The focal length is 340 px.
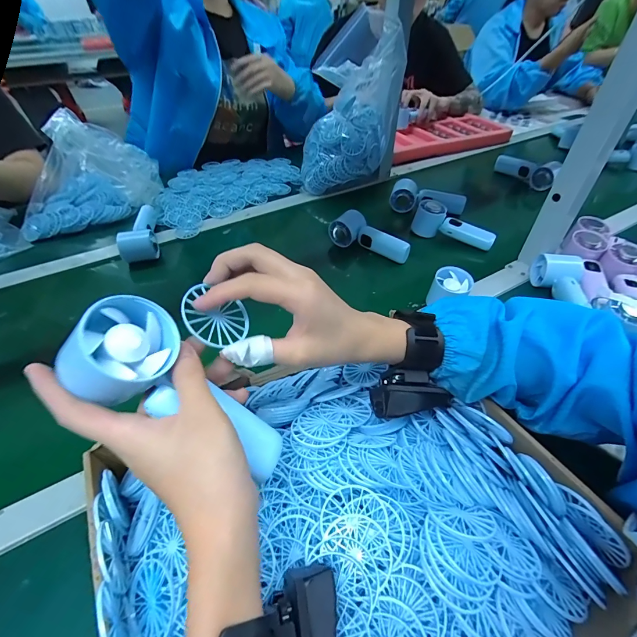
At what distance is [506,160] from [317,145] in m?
0.491

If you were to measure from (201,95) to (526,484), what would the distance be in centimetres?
96.0

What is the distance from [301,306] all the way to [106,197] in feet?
2.427

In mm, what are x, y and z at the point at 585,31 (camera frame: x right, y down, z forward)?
(910, -978, 1176)

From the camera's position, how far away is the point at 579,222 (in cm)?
61.3

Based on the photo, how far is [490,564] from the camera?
25.1 centimetres

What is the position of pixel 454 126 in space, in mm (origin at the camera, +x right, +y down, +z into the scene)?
(443, -627, 1126)

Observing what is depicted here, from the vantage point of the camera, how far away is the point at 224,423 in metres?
0.208

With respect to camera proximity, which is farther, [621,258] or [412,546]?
[621,258]

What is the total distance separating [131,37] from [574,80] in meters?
1.819

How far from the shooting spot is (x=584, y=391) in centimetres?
28.9

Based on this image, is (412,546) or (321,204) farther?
(321,204)

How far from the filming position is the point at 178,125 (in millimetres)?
837

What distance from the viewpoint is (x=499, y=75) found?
1.287 meters

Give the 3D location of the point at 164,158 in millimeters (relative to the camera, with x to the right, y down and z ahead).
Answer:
(-411, -428, 923)

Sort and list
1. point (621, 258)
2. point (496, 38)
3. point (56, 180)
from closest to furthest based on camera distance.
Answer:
1. point (621, 258)
2. point (56, 180)
3. point (496, 38)

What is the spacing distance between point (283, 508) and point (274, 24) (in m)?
1.066

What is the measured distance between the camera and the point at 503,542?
0.858 ft

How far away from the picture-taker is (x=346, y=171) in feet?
2.534

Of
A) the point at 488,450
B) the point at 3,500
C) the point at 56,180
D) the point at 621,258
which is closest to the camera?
the point at 488,450

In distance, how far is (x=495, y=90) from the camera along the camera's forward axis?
1293 millimetres

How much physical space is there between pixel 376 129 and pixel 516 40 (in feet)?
3.300

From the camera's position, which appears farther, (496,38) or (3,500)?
(496,38)
